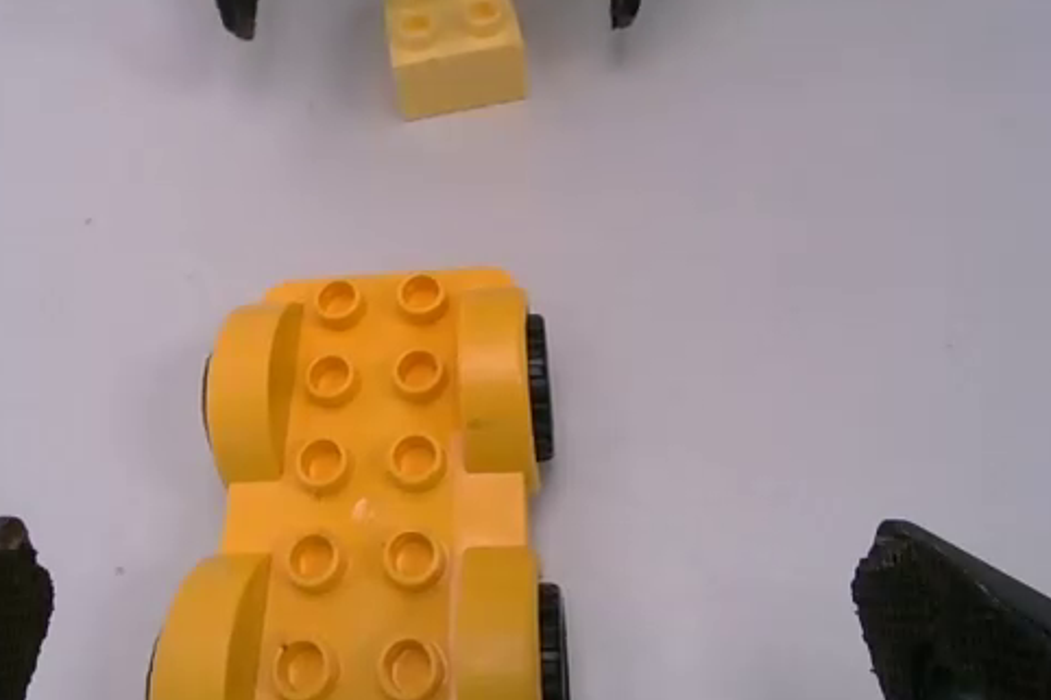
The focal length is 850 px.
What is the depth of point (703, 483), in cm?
15.5
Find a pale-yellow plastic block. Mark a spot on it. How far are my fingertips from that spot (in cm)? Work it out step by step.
Where the fingertips would meet: at (446, 570), depth ≈ 9.5 cm
Pale-yellow plastic block: at (450, 14), depth ≈ 20.7 cm
Forward = object depth - fingertip depth = 20.7 - 9.5 = 11.2 cm
Right of the fingertips ≈ 0.2 cm
Down from the fingertips ≈ -9.5 cm
Distance = sqrt(forward^2 + right^2 + down^2) = sqrt(11.2^2 + 0.2^2 + (-9.5)^2) = 14.7 cm
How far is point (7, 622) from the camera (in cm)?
8.8
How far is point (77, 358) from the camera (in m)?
0.191
